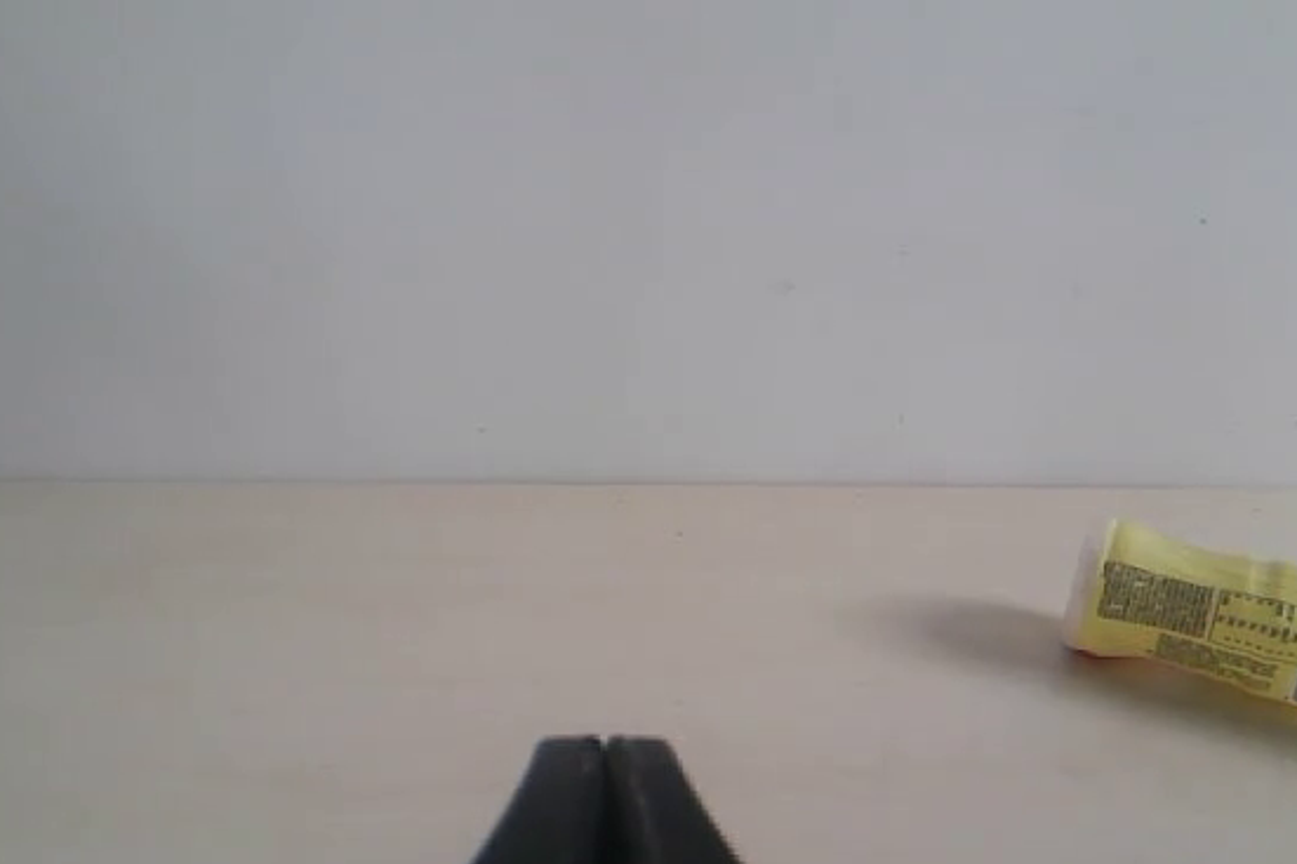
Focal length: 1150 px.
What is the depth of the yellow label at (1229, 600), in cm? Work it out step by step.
Actual size ~ 5.5 cm
Edge pixels: (1210, 676), (1240, 557)
Size in pixels = sqrt((1240 - 1210)**2 + (676 - 557)**2) = 123 px
Depth = focal length * actual size / size in pixels = 1150 * 5.5 / 123 = 51.4 cm
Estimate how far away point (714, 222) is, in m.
0.646
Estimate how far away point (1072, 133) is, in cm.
63.1
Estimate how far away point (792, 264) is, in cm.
66.0
